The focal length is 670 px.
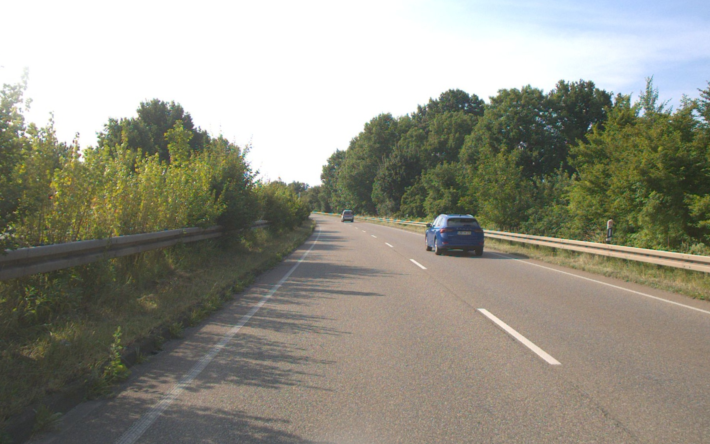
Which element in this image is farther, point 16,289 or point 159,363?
point 16,289

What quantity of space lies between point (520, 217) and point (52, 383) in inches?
1503

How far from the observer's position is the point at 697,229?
1968cm

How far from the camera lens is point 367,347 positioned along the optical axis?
299 inches

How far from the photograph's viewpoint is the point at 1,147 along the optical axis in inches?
234

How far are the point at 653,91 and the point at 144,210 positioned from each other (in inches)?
736

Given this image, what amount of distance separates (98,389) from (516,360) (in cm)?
408

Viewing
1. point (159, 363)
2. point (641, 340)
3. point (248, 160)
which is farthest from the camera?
point (248, 160)

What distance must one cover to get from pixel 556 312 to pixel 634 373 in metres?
3.94

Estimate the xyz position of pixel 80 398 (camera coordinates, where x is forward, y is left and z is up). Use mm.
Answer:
(5368, 2161, -1325)

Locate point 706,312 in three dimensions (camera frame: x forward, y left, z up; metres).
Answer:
(10.47, -5.54, -1.36)

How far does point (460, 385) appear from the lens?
5965 millimetres

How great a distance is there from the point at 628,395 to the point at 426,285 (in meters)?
8.45

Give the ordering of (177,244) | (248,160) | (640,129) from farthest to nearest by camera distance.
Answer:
1. (640,129)
2. (248,160)
3. (177,244)

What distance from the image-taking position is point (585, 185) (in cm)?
2536

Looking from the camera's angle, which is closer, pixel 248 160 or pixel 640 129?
pixel 248 160

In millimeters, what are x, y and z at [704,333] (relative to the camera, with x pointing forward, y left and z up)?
(8671, -4553, -1381)

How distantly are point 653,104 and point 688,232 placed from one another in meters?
5.82

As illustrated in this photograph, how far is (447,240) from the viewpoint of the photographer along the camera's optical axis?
23198 millimetres

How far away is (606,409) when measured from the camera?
17.5 feet

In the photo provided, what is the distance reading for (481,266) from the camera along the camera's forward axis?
62.5 feet

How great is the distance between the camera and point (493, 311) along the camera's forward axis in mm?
10465

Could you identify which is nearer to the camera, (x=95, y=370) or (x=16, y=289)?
(x=95, y=370)
